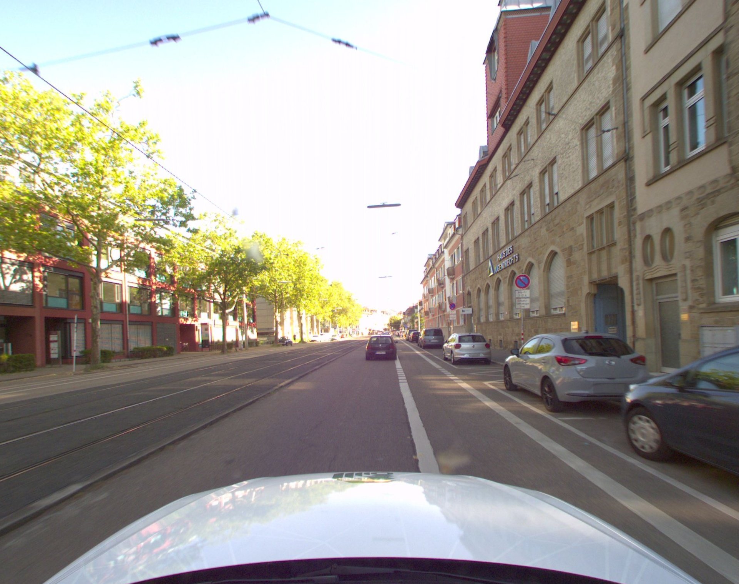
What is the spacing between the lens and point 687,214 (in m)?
9.69

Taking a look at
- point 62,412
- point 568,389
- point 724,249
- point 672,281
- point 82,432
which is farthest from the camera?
point 672,281

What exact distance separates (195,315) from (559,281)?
36.5 metres

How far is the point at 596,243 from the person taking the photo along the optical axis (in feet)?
45.2

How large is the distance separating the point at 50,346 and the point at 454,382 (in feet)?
88.4

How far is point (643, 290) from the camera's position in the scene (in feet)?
36.9

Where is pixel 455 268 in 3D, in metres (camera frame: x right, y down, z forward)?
(9.06, -2.29, 40.58)

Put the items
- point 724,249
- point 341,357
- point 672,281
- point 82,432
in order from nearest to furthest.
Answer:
point 82,432 < point 724,249 < point 672,281 < point 341,357

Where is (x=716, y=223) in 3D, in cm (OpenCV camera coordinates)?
(796, -152, 907)

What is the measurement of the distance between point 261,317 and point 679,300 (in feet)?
216

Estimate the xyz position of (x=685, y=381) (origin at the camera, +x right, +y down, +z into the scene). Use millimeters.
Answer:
(3251, 927, 3882)

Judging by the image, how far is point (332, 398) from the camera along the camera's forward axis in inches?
335

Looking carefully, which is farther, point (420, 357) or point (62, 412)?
point (420, 357)

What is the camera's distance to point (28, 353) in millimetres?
21477

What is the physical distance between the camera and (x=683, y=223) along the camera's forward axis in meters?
9.82

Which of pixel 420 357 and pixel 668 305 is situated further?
pixel 420 357

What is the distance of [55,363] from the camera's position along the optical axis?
21.5 meters

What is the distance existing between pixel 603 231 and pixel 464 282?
22.8 meters

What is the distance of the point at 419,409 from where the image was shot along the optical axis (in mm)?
7132

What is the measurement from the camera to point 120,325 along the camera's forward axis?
94.8 feet

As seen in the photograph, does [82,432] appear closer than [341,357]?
Yes

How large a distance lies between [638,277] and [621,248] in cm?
126

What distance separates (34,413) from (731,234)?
15511 mm
